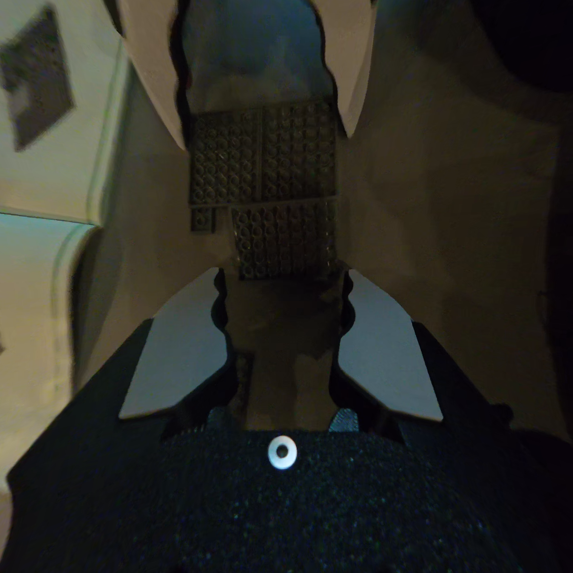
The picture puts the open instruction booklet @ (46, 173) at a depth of 16.9 cm.
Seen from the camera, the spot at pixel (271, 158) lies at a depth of 15.2 cm.
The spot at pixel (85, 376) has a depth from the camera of 16.7 cm.
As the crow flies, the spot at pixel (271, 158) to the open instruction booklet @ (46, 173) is 16.0 cm.
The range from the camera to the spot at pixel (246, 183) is 15.5 cm.
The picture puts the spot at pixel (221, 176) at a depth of 15.8 cm.
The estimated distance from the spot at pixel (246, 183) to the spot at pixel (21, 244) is 14.8 cm.
